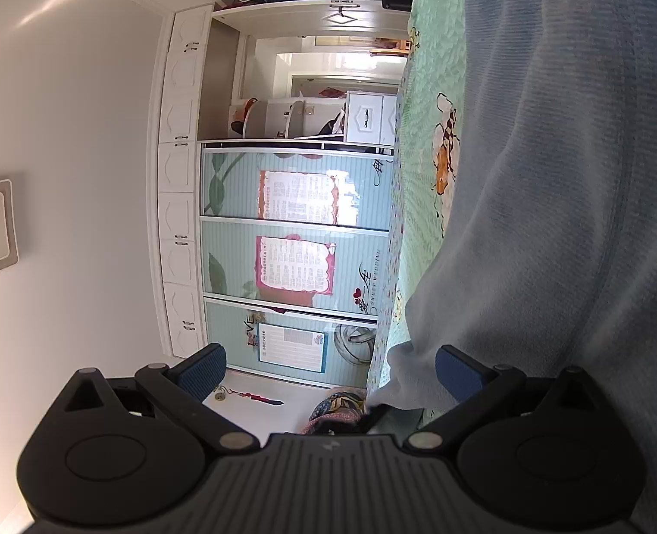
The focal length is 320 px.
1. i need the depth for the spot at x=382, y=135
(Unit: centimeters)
211.2
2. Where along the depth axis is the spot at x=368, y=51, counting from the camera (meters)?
3.850
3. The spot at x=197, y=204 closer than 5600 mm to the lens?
Yep.
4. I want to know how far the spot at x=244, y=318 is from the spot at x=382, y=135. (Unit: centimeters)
188.4
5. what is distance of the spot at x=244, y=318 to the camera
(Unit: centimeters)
274.7
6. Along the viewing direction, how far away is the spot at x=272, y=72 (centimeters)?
351.4
